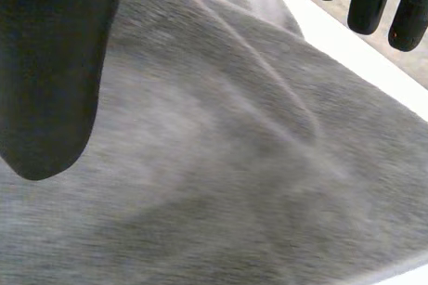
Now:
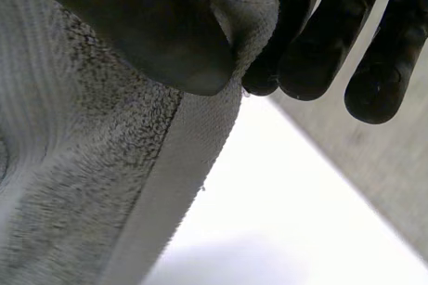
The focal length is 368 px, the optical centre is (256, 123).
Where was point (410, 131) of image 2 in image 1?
out of view
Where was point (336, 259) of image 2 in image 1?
out of view
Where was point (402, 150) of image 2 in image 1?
out of view
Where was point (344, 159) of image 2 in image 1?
out of view
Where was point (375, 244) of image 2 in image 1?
out of view
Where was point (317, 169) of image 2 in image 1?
out of view
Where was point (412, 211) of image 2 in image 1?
out of view
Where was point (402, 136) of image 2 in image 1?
out of view
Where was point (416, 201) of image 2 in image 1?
out of view
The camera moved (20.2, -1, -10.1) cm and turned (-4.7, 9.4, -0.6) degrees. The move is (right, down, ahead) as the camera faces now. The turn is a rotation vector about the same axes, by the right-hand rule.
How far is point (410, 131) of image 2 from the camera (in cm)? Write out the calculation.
Match in image 1: out of view, so can't triangulate
Depth ≈ 58.2 cm
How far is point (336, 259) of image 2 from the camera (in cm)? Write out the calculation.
Match in image 1: out of view, so can't triangulate
Depth ≈ 49.6 cm
